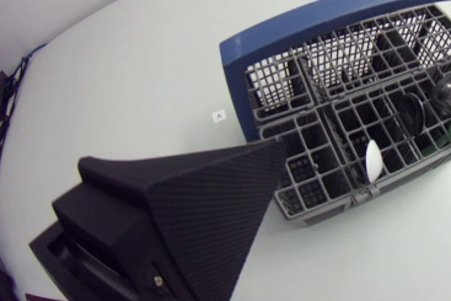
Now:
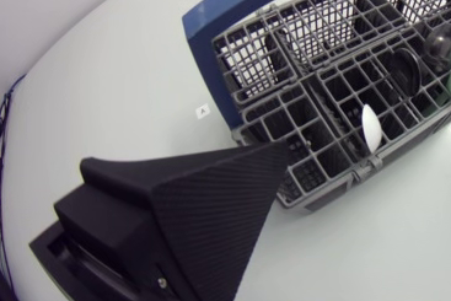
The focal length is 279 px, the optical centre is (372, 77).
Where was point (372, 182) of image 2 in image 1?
[369, 206]
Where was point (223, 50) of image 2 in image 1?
[248, 69]
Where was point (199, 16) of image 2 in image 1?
[235, 47]
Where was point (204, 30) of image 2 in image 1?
[239, 60]
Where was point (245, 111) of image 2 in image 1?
[262, 128]
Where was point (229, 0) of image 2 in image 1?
[264, 38]
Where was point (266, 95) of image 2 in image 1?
[283, 116]
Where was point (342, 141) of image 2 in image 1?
[346, 168]
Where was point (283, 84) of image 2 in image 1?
[300, 108]
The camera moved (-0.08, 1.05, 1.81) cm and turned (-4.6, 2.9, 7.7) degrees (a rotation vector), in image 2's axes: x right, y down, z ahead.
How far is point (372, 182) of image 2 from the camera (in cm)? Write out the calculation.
Match in image 1: (369, 206)
Lens distortion: too large to triangulate
Depth ~ 27.3 cm
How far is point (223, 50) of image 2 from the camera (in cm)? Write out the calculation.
Match in image 1: (248, 69)
Lens distortion: too large to triangulate
Depth ~ 19.6 cm
